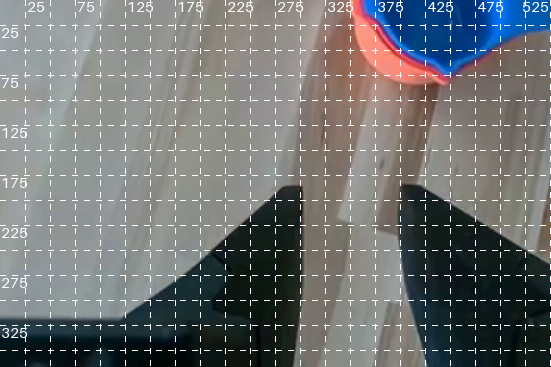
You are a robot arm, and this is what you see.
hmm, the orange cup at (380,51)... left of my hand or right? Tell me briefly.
The orange cup at (380,51)? right.

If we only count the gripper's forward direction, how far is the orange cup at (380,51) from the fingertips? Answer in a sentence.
I'd say 21.5 cm.

